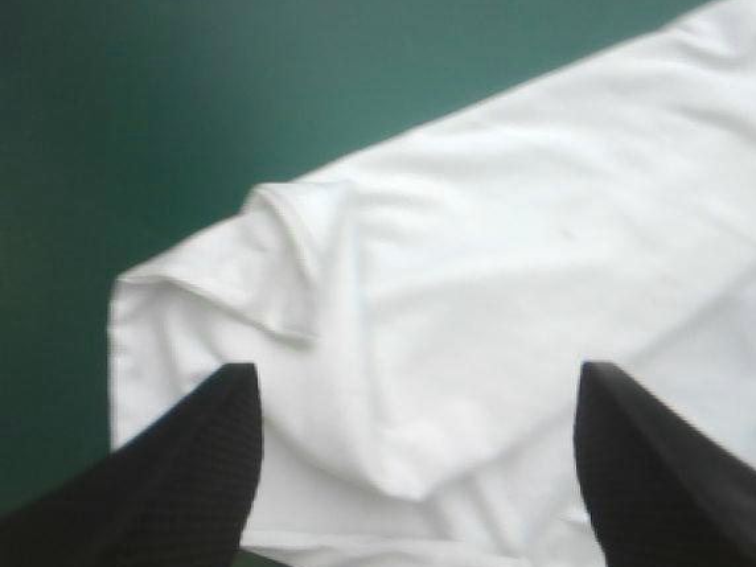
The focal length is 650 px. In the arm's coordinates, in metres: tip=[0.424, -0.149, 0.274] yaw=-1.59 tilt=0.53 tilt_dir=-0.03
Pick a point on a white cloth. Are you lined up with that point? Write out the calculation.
White cloth: at (636, 209)
Spot straight below the gripper: (420, 369)
Gap right in the image ~ 0.109 m
Gap up in the image ~ 0.074 m
Image right, in the arm's axes = (cos(yaw), sin(yaw)) = (cos(-1.59), sin(-1.59)) = (-0.019, -1.000)
Image up, in the arm's axes = (-sin(yaw), cos(yaw)) = (1.000, -0.019)
Move = gap right * image right + gap up * image up = 0.109 * (-0.019, -1.000) + 0.074 * (1.000, -0.019) = (0.072, -0.110) m
New position = tip + move = (0.424, -0.149) + (0.072, -0.110) = (0.496, -0.259) m
Length of the move = sqrt(0.072**2 + (-0.110)**2) = 0.131 m
Lined up (within 0.02 m)? 0.131 >= 0.02, so no
